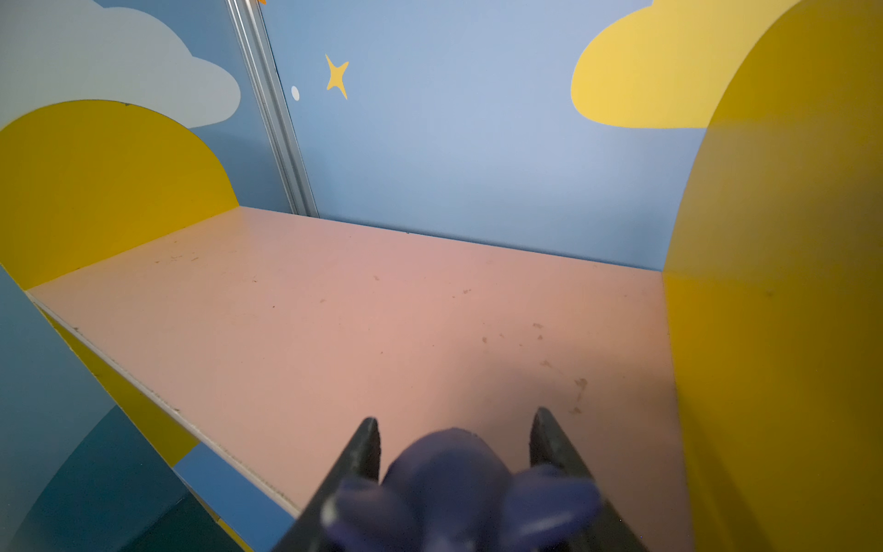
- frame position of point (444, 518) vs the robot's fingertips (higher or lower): Lower
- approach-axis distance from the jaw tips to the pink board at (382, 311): 10.1 centimeters
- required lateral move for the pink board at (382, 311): Left
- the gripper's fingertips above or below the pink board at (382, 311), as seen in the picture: Below
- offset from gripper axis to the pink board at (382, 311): Left: 3.9 centimeters / down: 2.9 centimeters
